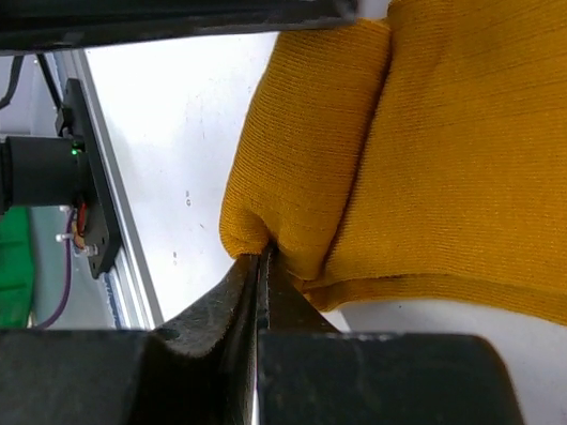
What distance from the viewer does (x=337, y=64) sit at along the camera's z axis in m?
0.113

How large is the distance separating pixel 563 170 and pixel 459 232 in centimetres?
2.6

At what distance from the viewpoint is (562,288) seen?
3.39 inches

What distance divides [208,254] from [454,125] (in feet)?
0.494

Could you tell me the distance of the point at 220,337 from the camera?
0.233 feet

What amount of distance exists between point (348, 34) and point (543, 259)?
0.071 meters

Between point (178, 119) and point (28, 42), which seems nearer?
point (28, 42)

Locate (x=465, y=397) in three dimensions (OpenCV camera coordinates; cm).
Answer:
(1.3, 1.4, 3.1)

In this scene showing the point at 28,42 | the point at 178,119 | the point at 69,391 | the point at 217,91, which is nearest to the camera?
the point at 69,391

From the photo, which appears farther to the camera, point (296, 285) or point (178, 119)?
point (178, 119)

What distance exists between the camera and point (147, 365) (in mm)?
35

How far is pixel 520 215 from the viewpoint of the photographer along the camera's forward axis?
92 mm

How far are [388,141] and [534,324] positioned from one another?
0.185 feet

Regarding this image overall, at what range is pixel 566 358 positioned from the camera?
91mm

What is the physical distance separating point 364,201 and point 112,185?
0.906 feet

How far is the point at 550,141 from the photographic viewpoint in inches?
3.48

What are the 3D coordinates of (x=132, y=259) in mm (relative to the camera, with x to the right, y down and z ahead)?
(-113, 35, 312)

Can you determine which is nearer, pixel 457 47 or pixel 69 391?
pixel 69 391

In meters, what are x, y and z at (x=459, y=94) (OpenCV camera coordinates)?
(0.043, -0.029, 0.103)

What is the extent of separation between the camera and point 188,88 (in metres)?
0.229

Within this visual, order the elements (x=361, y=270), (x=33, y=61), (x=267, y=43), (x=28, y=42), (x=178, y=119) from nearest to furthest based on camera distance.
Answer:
1. (x=28, y=42)
2. (x=361, y=270)
3. (x=267, y=43)
4. (x=178, y=119)
5. (x=33, y=61)

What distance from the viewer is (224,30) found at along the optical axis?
8.2 centimetres
